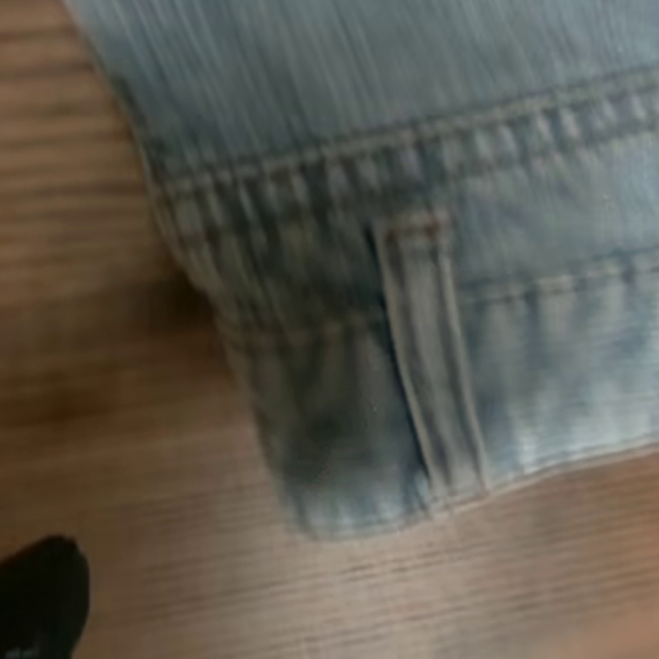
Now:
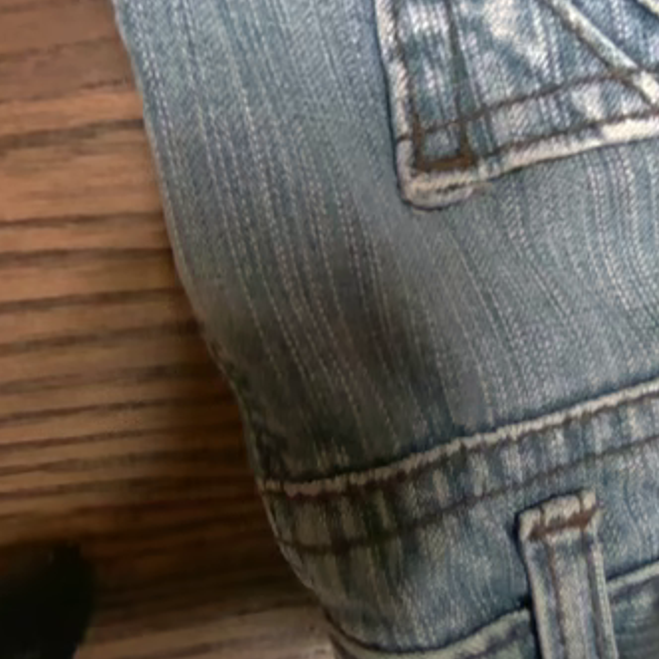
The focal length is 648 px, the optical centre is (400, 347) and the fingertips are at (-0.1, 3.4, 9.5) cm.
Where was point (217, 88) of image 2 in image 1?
out of view
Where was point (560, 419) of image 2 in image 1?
[412, 135]
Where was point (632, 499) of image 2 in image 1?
[484, 218]
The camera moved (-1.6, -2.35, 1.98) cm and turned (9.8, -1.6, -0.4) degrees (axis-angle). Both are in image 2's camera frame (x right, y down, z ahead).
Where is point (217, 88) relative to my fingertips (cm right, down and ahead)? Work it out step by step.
Match in image 1: out of view, so can't triangulate
Depth by eye ~ 9.3 cm
Right of the camera = (x - centre x) * depth / focal length = (217 - 400) * 9.3 / 648 = -2.6 cm
Down from the camera = (y - centre y) * depth / focal length = (88 - 347) * 9.3 / 648 = -3.7 cm
Offset = (right, down, depth) - fingertips = (-2.6, -3.7, 9.3) - (-0.1, 3.4, 9.5) = (-2.5, -7.1, -0.2) cm
Is that point where the fingertips would close? no
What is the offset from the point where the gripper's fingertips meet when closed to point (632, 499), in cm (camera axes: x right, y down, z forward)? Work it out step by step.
Match in image 1: (484, 218)
Lens distortion: small
Corrected for the turn = (484, 218) rotated by (-9.8, 1.6, 0.4) degrees = (501, 331)
Parallax in y = 331 - 499 = -168 px
Pixels from centre = 331 - 347 = -16 px
Depth = (focal length * move down - pixels from centre * move ahead) / parallax = (648 * (-2.35) - (-16) * 1.98) / (-168) = (-1522.8 - (-31.68)) / (-168) = -1491.12 / (-168) = 8.9 cm
Right of the camera = (x - centre x) * depth / focal length = (632 - 400) * 8.9 / 648 = 3.2 cm
Down from the camera = (y - centre y) * depth / focal length = (499 - 347) * 8.9 / 648 = 2.1 cm
Offset = (right, down, depth) - fingertips = (3.2, 2.1, 8.9) - (-0.1, 3.4, 9.5) = (3.3, -1.3, -0.6) cm
Is that point where the fingertips would close? maybe
